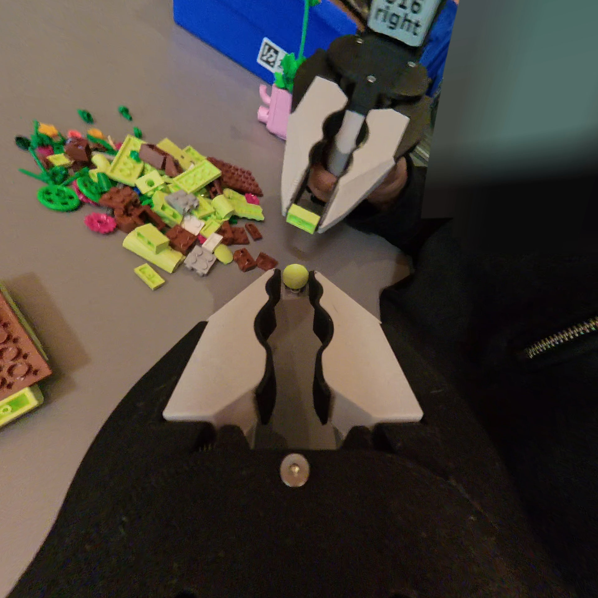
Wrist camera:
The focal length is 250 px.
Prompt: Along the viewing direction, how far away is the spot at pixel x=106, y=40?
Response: 0.249 meters

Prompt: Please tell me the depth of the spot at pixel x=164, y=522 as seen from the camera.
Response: 0.043 meters

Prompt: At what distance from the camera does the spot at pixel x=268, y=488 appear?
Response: 0.047 meters

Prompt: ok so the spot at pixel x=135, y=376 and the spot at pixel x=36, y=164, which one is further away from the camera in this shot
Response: The spot at pixel x=36, y=164

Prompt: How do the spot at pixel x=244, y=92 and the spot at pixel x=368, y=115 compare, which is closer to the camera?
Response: The spot at pixel x=368, y=115

